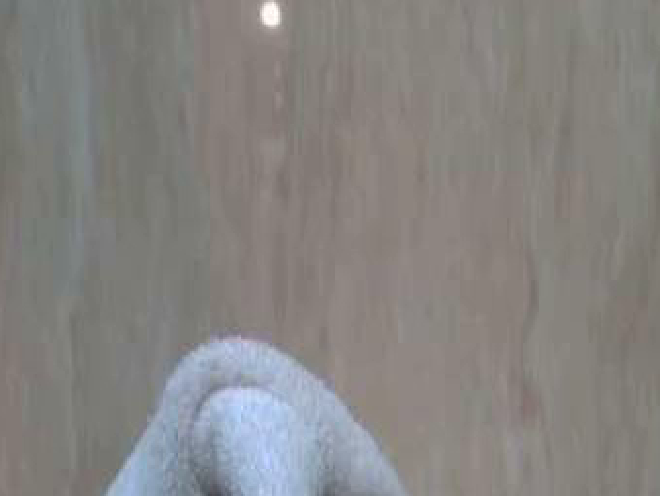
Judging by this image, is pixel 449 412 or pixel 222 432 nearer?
pixel 222 432

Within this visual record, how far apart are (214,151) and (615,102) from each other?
0.565ft

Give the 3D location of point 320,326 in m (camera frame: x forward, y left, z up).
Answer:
(0.281, 0.005, -0.026)

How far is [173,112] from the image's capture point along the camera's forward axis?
10.97 inches

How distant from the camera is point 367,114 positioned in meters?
0.284

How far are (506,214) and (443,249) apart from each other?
0.029 metres

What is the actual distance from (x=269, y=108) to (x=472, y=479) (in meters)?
0.152

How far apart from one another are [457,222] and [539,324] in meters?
0.049

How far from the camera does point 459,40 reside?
0.941ft

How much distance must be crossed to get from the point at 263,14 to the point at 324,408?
144mm

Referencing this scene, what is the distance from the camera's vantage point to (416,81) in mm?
285

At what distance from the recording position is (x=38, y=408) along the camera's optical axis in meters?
0.273

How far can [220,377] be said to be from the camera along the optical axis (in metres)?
0.201

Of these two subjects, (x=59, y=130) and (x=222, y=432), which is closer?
(x=222, y=432)

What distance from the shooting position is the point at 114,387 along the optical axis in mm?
275

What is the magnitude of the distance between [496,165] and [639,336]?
3.26 inches

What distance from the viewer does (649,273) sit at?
0.291 m

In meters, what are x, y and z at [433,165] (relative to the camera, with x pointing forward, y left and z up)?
(0.285, -0.043, 0.026)

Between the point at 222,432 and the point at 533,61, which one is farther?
the point at 533,61

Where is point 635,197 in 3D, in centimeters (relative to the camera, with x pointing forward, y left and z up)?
(29.1, -12.9, 1.5)

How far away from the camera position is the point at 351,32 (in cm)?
28.4
